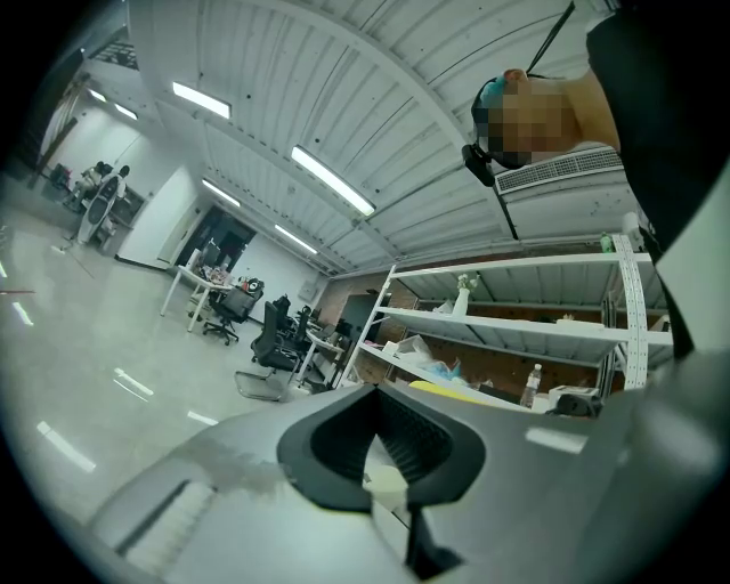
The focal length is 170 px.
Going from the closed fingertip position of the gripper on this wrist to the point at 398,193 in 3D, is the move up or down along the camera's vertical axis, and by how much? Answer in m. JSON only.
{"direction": "up", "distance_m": 1.275}

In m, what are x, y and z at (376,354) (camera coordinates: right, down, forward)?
(0.067, 0.500, 1.428)

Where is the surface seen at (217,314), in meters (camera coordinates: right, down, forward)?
(-2.890, 0.353, 2.656)

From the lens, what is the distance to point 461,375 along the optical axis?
4.448 feet

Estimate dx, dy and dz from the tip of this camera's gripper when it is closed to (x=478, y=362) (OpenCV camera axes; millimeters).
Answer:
(939, 524, 1187)

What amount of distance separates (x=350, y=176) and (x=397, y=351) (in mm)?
2154

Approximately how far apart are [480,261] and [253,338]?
4.078 meters

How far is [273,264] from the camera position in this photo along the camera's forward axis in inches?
175.13

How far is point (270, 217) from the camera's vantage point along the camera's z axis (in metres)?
3.465

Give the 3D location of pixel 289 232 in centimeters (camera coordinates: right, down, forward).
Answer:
(-179.7, -143.4, 354.8)

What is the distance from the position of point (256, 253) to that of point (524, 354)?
5.609 meters

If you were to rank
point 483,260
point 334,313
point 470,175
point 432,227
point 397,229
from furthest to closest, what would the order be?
point 334,313, point 397,229, point 432,227, point 483,260, point 470,175

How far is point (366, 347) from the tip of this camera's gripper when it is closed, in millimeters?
1526

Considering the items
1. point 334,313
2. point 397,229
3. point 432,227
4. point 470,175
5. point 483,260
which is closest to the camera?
point 470,175

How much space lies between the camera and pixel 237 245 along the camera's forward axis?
4.065 meters

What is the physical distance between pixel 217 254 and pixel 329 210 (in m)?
2.125

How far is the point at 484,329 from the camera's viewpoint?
3.399 feet

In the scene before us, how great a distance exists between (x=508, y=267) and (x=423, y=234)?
1.709 meters

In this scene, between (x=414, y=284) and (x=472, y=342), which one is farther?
(x=414, y=284)

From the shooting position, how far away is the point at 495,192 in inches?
47.33

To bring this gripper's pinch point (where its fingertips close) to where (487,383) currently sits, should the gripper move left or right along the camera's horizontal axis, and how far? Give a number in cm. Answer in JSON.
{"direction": "right", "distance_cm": 78.6}

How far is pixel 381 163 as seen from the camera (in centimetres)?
164.8

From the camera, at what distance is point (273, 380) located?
6.306 ft

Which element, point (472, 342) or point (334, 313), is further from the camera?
point (334, 313)

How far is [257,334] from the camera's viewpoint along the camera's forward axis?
3.444m

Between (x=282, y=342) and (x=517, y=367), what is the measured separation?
7.833 ft
